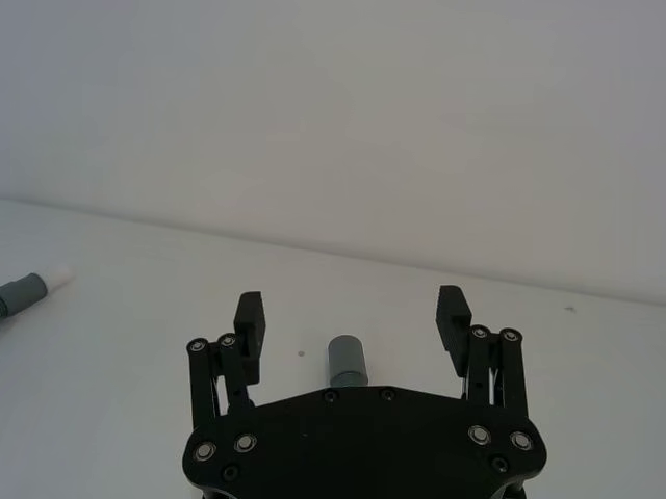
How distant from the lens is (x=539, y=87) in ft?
1.113

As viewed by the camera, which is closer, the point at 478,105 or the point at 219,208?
the point at 478,105

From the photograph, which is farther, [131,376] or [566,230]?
[566,230]

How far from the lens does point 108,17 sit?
387 mm

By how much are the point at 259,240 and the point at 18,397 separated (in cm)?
26.8

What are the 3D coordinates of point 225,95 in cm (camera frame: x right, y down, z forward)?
(-10.9, -15.4, 40.6)

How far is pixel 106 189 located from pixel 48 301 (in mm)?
181

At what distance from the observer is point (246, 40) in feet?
1.222

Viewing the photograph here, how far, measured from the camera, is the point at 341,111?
387 millimetres

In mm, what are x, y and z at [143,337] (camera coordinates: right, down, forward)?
(-161, 74, 341)

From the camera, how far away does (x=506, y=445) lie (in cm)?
10.2

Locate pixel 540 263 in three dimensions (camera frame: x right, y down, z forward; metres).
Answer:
(0.212, 0.015, 0.420)

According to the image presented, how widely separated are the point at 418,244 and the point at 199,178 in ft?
0.845

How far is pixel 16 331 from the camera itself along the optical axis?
338mm

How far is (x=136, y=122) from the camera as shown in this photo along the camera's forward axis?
44.3 cm

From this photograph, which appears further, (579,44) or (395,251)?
(395,251)

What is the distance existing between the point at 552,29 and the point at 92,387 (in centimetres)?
44.6

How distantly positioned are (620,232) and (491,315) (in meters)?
0.145

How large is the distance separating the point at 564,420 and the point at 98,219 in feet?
1.735

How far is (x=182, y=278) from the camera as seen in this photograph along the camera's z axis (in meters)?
0.409

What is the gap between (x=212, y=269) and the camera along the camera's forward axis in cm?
42.3
